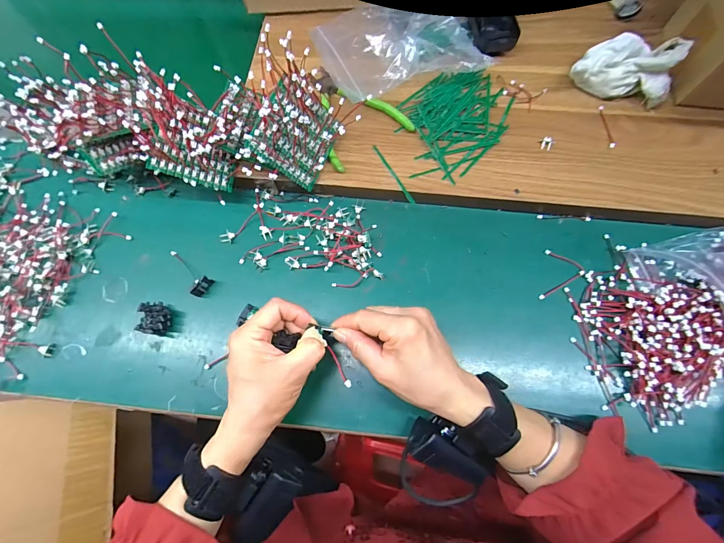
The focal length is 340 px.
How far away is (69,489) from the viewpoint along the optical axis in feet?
1.310

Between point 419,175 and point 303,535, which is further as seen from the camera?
point 303,535

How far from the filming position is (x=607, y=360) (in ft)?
1.180

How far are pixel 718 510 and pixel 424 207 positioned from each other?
0.424 m

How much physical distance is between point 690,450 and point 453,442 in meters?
0.244

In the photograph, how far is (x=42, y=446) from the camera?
40.0 cm

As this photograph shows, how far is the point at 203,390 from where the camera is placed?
1.150 ft

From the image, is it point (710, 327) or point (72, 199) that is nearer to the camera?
point (710, 327)

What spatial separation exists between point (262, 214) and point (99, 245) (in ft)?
0.634

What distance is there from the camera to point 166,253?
15.67 inches

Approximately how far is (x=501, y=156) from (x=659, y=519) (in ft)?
1.146

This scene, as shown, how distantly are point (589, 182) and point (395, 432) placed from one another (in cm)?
33.8

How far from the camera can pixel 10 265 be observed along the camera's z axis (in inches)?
15.31

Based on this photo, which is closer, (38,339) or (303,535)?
(38,339)

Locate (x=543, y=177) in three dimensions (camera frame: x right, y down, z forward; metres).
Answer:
(0.202, -0.105, 0.382)

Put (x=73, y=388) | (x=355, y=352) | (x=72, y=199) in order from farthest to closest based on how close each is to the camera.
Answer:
(x=72, y=199), (x=73, y=388), (x=355, y=352)

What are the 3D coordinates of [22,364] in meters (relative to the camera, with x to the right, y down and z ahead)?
(-0.361, 0.099, 0.365)

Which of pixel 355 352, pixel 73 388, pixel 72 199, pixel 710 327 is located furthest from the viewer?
pixel 72 199

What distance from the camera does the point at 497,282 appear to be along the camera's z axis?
14.75 inches

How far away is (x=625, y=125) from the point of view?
39.9 centimetres

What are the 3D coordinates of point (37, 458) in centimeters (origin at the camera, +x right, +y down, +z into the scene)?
(-37.2, 21.4, 39.4)

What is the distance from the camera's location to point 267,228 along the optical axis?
0.401 meters

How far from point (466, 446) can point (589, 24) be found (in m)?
0.531
